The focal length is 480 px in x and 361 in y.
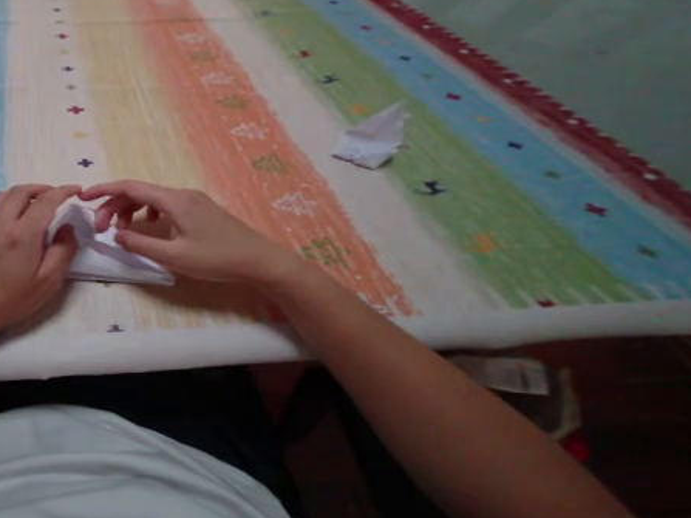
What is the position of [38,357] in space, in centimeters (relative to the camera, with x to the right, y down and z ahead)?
(-19.9, 10.4, 31.7)

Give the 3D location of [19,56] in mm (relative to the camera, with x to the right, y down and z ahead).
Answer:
(-387, -359, 516)

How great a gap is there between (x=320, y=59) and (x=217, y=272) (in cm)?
54.4

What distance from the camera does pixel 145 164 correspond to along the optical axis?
0.48 metres

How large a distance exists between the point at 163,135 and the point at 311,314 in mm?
304

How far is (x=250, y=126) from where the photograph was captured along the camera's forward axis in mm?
575

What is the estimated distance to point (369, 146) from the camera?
0.57 metres

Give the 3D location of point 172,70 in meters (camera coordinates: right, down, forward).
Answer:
(-0.189, -0.328, 0.603)

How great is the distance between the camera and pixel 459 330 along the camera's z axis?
1.625ft

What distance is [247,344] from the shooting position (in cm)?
40.3

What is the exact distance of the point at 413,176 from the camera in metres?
0.60

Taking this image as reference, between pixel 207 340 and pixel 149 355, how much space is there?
0.05 m

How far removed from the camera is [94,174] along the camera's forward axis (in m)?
0.44

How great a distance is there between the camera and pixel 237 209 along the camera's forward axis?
48.1 cm

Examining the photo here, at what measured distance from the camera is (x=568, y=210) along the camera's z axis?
25.64 inches
